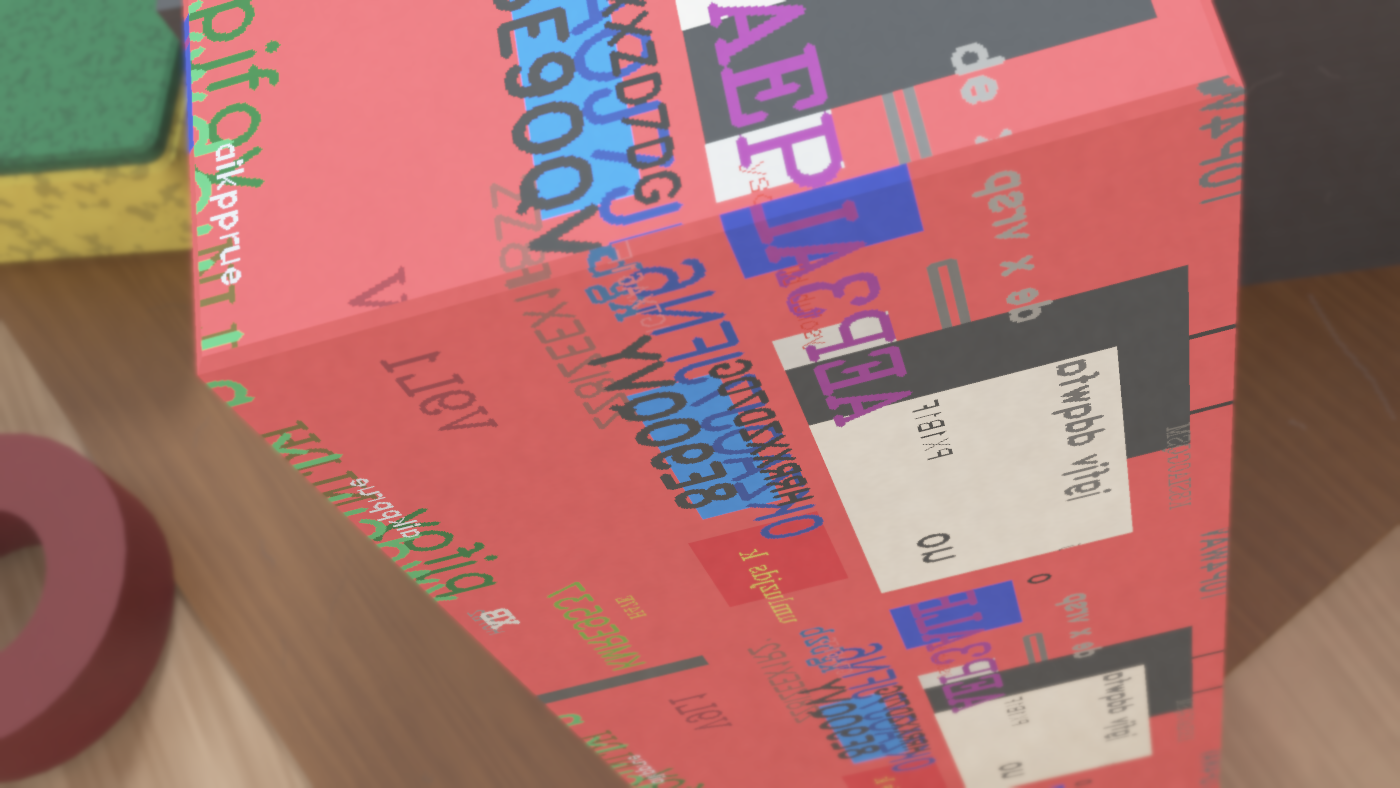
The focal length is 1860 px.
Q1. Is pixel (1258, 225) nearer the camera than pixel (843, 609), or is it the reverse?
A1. pixel (843, 609)

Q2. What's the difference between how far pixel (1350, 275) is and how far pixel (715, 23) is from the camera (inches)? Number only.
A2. 7.9

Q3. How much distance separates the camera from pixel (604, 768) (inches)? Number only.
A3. 12.6

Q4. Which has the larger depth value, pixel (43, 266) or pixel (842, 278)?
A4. pixel (43, 266)

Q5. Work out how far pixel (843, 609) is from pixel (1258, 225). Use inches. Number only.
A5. 6.4

